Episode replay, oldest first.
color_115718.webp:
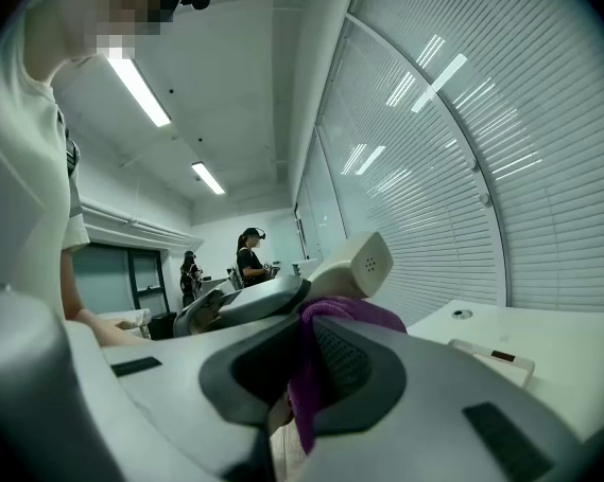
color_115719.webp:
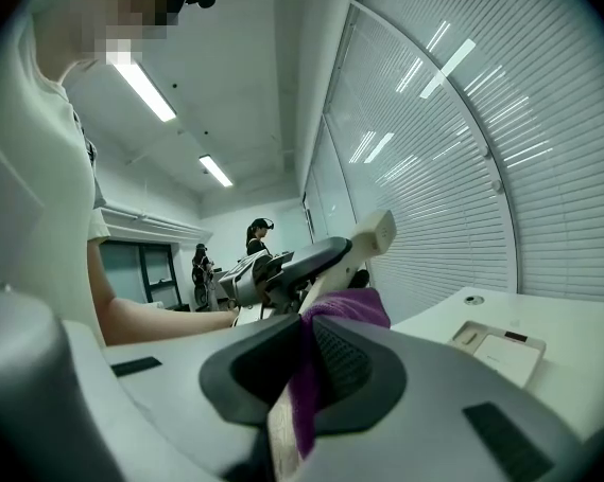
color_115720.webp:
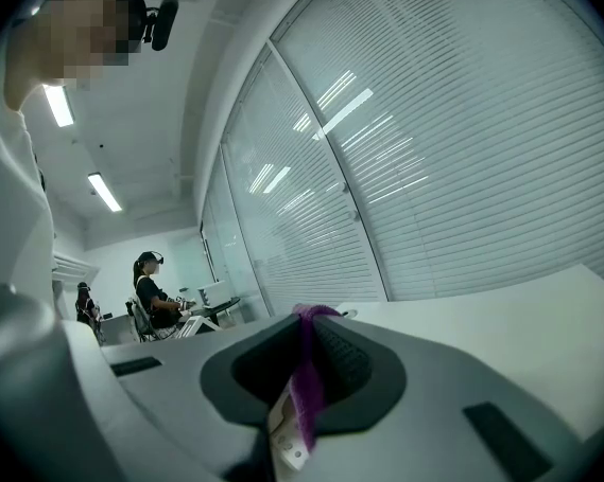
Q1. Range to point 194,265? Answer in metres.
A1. 3.72 meters

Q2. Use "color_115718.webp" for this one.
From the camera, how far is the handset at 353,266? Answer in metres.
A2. 0.11 meters

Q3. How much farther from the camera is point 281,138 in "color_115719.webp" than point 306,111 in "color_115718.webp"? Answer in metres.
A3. 1.64 meters

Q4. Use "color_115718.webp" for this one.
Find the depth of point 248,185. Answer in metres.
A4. 4.70 meters

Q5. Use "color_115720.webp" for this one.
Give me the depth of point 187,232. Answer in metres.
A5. 3.79 meters

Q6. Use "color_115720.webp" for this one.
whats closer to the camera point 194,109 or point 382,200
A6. point 382,200

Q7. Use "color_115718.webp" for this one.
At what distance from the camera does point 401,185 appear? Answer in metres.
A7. 0.66 meters

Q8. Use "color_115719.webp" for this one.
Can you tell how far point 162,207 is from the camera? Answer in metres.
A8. 2.93 meters

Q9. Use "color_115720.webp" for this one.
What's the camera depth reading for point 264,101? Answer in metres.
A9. 0.81 meters

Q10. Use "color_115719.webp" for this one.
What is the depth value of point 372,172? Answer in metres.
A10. 0.95 meters

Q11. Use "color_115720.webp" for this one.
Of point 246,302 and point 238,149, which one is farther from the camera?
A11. point 246,302

